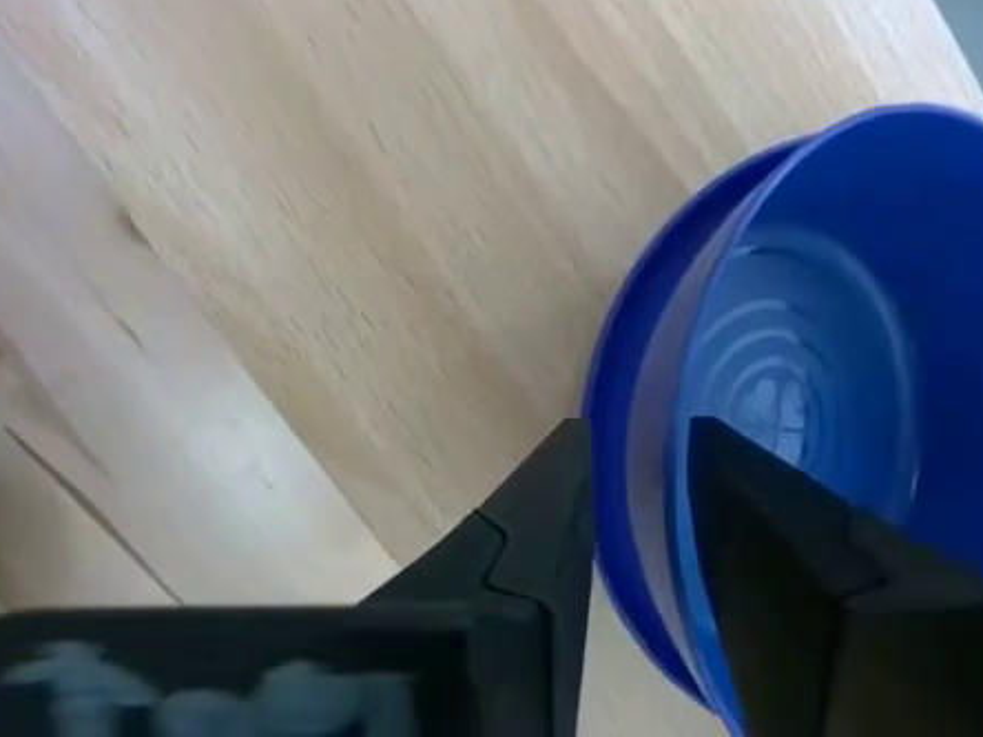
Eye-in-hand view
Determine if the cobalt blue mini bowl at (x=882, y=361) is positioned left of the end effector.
No.
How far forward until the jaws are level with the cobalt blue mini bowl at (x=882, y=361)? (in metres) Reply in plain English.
The approach-axis offset between the TCP and the cobalt blue mini bowl at (x=882, y=361) is 0.063 m.
